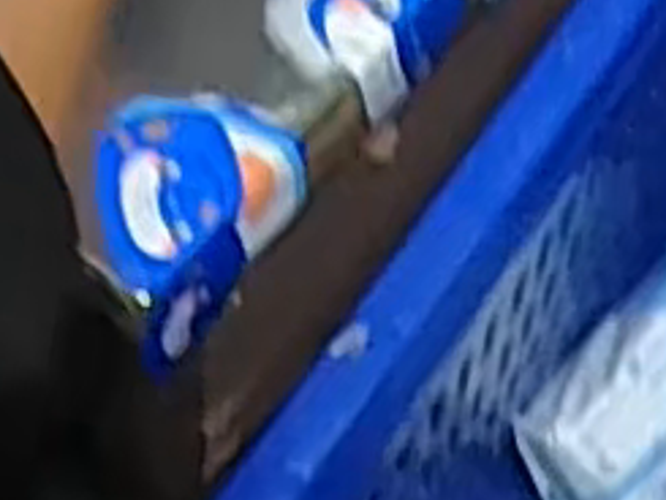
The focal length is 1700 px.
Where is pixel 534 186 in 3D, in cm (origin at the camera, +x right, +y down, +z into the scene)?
(7.0, -2.3, 60.2)

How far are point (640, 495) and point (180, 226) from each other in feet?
1.156

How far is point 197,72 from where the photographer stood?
2.222 feet

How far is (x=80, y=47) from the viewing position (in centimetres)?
52.7

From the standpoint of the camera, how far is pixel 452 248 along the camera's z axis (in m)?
0.572

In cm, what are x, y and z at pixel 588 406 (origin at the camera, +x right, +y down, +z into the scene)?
(12.0, 7.3, 82.9)

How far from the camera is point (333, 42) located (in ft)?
1.956

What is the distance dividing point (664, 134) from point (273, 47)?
0.251 m

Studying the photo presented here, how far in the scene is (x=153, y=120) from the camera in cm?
57.7

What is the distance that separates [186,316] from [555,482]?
12.21 inches

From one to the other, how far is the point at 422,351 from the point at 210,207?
0.282ft

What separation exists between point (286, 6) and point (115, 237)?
10.9 centimetres

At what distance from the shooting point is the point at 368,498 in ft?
1.964

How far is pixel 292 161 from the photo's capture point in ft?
1.930

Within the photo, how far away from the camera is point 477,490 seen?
87.8 centimetres

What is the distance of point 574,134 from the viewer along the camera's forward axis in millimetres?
616

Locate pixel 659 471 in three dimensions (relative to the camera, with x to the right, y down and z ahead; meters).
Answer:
(0.153, 0.104, 0.834)

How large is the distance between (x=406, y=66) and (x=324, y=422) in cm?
14.4
